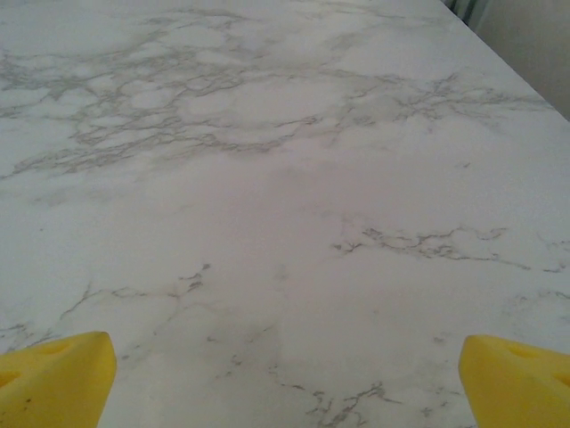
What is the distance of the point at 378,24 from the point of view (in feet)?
1.135

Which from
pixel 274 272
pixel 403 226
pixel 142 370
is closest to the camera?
pixel 142 370

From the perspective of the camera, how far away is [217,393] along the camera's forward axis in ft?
0.445

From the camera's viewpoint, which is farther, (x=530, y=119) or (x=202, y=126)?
(x=530, y=119)

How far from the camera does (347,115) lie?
0.822ft

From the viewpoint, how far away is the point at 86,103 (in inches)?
9.72

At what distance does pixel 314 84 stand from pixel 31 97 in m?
0.208

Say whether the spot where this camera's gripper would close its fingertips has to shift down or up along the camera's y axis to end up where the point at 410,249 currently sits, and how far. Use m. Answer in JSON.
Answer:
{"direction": "up", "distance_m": 0.019}

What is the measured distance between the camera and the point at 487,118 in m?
0.256

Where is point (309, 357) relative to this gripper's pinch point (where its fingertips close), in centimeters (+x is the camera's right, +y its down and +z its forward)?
(1.0, 2.2, 5.2)

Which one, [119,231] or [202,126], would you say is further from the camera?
[202,126]

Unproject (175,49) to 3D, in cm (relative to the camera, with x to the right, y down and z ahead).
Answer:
(-9.4, -14.4, 29.9)

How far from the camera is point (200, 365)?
142mm

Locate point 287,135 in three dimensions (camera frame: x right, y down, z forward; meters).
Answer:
(0.002, -0.054, 0.234)

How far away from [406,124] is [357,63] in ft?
0.278

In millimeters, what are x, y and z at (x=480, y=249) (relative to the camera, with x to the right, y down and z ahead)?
(103, 17, 183)

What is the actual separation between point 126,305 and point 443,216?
17.0cm

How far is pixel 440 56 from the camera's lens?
311mm

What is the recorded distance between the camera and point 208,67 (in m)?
0.284

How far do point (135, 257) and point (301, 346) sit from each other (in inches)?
3.57

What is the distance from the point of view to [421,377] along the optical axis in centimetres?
14.2

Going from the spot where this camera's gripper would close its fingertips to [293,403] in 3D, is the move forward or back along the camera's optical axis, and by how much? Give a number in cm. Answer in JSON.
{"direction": "forward", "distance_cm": 4.1}

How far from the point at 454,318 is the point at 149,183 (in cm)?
17.5

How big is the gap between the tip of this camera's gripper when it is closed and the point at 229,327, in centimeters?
6.5

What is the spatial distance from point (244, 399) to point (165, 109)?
197mm

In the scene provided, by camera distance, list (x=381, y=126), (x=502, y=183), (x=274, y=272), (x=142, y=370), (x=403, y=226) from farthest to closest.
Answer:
(x=381, y=126)
(x=502, y=183)
(x=403, y=226)
(x=274, y=272)
(x=142, y=370)

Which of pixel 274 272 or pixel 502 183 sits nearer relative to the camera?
pixel 274 272
